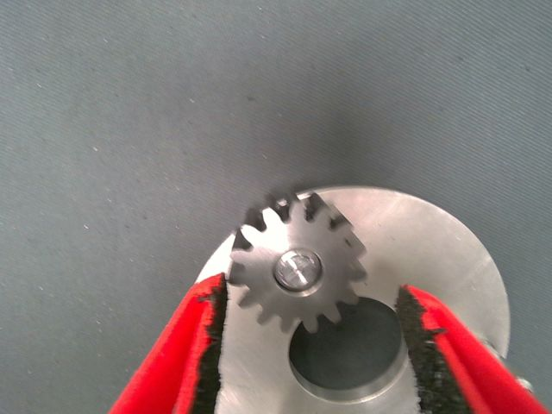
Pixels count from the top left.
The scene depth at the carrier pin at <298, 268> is 9 cm.
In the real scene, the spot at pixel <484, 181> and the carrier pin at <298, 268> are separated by 9 cm, point to point.
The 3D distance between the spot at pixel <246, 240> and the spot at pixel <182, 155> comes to 5 cm.
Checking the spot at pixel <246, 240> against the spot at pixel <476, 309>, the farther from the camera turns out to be the spot at pixel <476, 309>.
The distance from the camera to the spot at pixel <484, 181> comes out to 13 cm.
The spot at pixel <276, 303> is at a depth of 10 cm.
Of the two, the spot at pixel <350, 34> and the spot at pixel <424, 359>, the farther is the spot at pixel <350, 34>.
